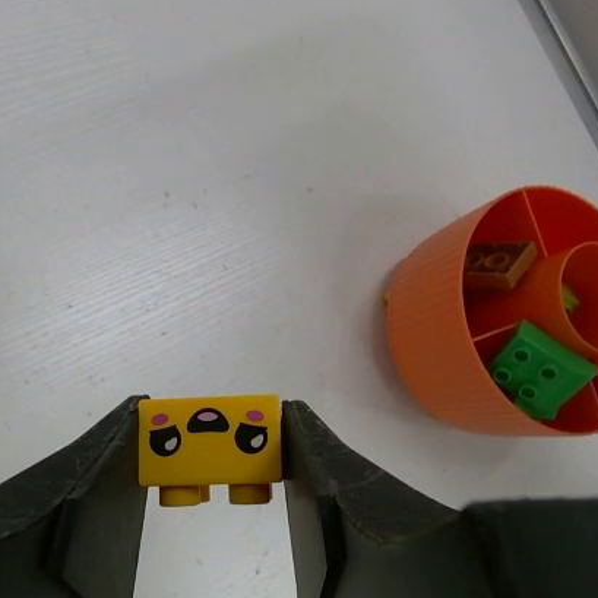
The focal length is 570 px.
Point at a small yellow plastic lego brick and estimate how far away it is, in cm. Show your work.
Location: (198, 442)
Endpoints: (209, 397), (210, 484)
Apparent size = √((210 - 209)² + (484 - 397)²) = 87 px
True size ≈ 1.9 cm
Distance = focal length × true size / apparent size = 570 × 1.9 / 87 = 12.4 cm
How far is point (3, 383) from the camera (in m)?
0.315
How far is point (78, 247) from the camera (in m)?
0.340
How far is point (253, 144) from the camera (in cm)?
38.9
